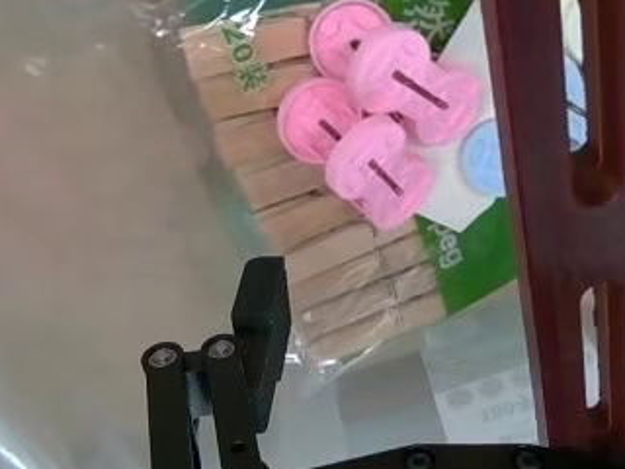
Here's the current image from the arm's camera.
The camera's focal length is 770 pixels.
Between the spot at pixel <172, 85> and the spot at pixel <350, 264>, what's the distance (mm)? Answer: Roughly 82 millimeters
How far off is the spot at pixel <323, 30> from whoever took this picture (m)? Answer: Roughly 0.219 meters
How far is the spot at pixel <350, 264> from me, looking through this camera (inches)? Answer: Roughly 10.3 inches
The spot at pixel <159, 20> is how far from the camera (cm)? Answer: Roughly 22.2 centimeters
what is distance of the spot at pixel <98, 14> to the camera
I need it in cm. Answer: Roughly 22.8 centimeters
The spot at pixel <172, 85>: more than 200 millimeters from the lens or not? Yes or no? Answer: Yes
